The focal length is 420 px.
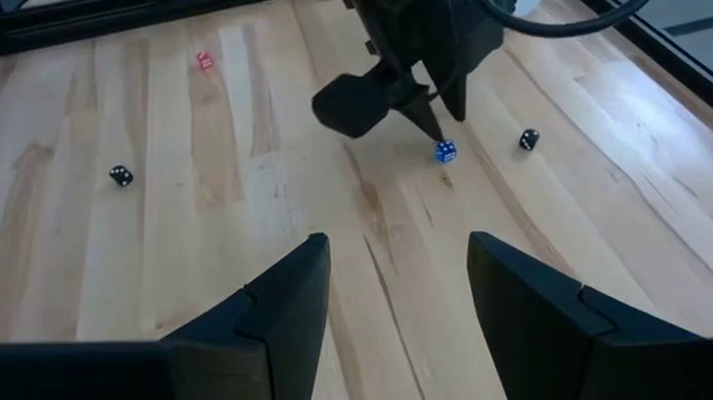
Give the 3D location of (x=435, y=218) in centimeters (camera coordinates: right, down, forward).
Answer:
(6.4, 1.5, 34.0)

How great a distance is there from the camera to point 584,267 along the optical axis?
1.002 feet

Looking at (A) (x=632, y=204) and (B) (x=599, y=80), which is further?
(B) (x=599, y=80)

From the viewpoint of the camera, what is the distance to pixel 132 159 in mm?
405

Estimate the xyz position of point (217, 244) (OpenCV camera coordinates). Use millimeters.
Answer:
(-112, 35, 342)

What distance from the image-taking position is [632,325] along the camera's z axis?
6.1 cm

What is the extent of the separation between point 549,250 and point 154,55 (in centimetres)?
48.4

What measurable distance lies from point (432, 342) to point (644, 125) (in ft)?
0.96

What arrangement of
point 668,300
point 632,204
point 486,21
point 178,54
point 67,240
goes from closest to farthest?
point 486,21
point 668,300
point 632,204
point 67,240
point 178,54

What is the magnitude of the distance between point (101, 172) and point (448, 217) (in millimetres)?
322

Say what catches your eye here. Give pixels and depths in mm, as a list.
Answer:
- tiny red die (204, 62): 487 mm

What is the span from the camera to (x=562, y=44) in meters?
0.46

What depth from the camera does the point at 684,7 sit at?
1860mm

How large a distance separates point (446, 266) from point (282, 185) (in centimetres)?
15.8

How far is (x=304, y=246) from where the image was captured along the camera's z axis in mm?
98

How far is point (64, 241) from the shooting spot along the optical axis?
35.5 cm

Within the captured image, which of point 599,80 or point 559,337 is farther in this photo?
point 599,80

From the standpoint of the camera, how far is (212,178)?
383mm
